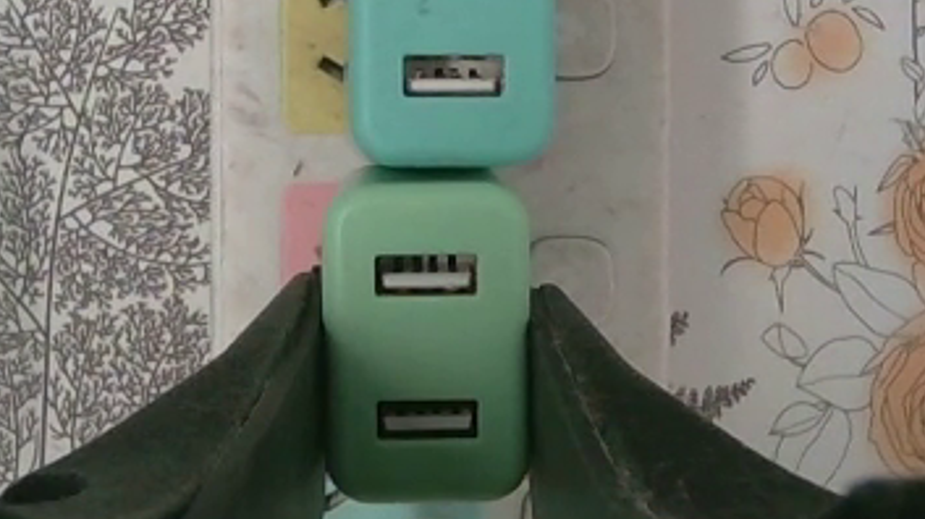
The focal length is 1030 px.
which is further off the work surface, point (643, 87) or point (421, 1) The one that's higher is point (421, 1).
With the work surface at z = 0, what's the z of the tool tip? To bring its tips level with the work surface, the hand must descend 54 mm.
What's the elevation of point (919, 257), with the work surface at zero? Measured up from the work surface, point (919, 257) is at 0 mm.
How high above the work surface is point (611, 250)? Point (611, 250) is 29 mm above the work surface.
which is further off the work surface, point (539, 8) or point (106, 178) The one that's higher is point (539, 8).
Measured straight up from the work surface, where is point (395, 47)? Relative to the work surface, the height of point (395, 47) is 77 mm.
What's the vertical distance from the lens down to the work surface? The camera is 203 mm above the work surface.
